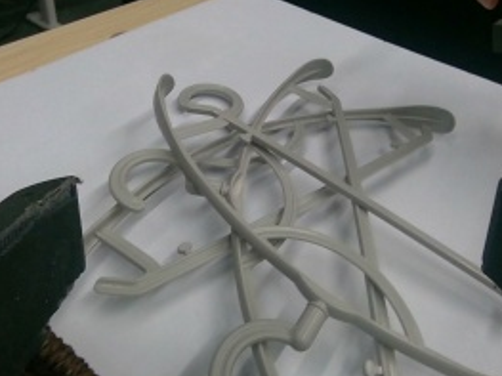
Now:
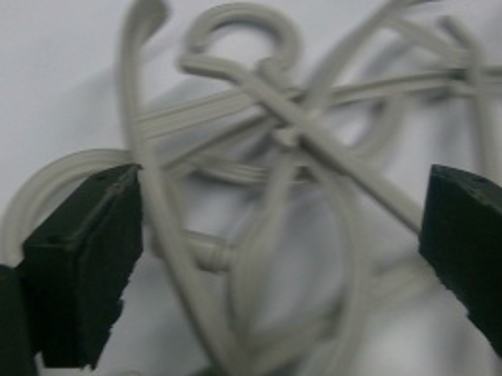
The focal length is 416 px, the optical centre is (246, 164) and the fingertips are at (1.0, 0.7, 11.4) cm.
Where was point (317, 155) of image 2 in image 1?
[265, 148]
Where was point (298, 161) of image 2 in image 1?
[253, 151]
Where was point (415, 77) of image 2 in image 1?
[307, 116]
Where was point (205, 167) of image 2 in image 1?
[203, 160]
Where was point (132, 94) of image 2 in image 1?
[168, 118]
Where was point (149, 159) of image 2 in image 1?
[183, 149]
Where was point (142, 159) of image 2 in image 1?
[181, 148]
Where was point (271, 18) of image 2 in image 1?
[224, 90]
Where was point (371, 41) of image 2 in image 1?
[283, 99]
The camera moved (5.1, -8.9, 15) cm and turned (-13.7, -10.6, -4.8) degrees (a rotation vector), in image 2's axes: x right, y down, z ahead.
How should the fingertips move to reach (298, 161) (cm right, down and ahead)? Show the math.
In image 1: (253, 151)
Lens distortion: small
Corrected for the turn = (253, 151) rotated by (13.7, 10.6, 4.8) degrees = (339, 51)
Shift in y = 51 - 161 = -110 px
Pixels from centre = 51 - 164 = -113 px
Depth = (focal length * move down - pixels from centre * move ahead) / shift = (416 * (-8.9) - (-113) * 15) / (-110) = (-3702.4 - (-1695)) / (-110) = -2007.4 / (-110) = 18.2 cm
Right of the camera = (x - centre x) * depth / focal length = (298 - 246) * 18.2 / 416 = 2.3 cm
Down from the camera = (y - centre y) * depth / focal length = (161 - 164) * 18.2 / 416 = -0.1 cm
From the fingertips = (right, down, depth) - fingertips = (2.3, -0.1, 18.2) - (1.0, 0.7, 11.4) = (1.3, -0.8, 6.8) cm
Would the fingertips close on that exact spot? no
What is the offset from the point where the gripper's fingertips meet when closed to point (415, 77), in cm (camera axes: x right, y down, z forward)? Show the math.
In image 1: (307, 116)
Lens distortion: small
Corrected for the turn = (307, 116) rotated by (13.7, 10.6, 4.8) degrees = (404, 15)
Shift in y = 15 - 77 = -62 px
Pixels from centre = 15 - 164 = -149 px
Depth = (focal length * move down - pixels from centre * move ahead) / shift = (416 * (-8.9) - (-149) * 15) / (-62) = (-3702.4 - (-2235)) / (-62) = -1467.4 / (-62) = 23.7 cm
Right of the camera = (x - centre x) * depth / focal length = (415 - 246) * 23.7 / 416 = 9.6 cm
Down from the camera = (y - centre y) * depth / focal length = (77 - 164) * 23.7 / 416 = -5.0 cm
From the fingertips = (right, down, depth) - fingertips = (9.6, -5.0, 23.7) - (1.0, 0.7, 11.4) = (8.6, -5.7, 12.3) cm
Would the fingertips close on that exact spot? no
